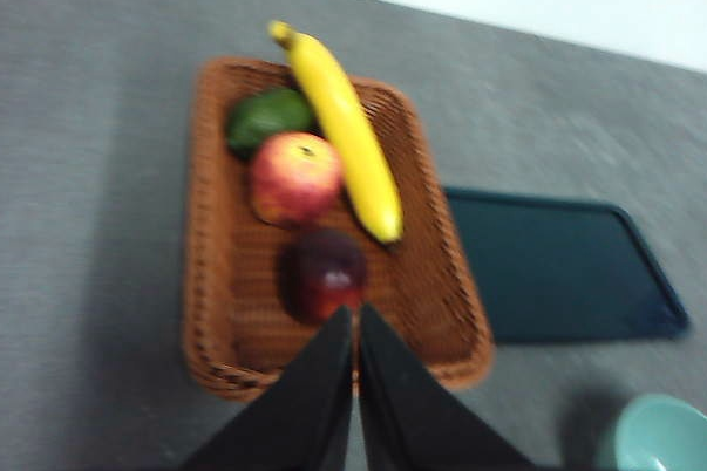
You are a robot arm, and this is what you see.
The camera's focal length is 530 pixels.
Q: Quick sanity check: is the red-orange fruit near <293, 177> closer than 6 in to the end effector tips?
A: no
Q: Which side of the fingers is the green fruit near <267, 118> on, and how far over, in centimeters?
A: 7.1 cm left
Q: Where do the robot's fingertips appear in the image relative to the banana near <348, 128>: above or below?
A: below
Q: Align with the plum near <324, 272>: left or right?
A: left
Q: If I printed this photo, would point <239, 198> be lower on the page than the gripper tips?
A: no
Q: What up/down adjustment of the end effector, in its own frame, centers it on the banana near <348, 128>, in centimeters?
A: 3.2 cm down
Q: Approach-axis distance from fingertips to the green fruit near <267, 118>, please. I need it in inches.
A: about 12.4 in
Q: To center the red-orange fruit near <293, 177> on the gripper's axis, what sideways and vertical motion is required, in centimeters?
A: 4.5 cm left, then 5.1 cm down
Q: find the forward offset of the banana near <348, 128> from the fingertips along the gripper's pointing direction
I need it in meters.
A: about 0.324 m
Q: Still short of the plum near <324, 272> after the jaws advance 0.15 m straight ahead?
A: yes
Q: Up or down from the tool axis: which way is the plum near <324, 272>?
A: down
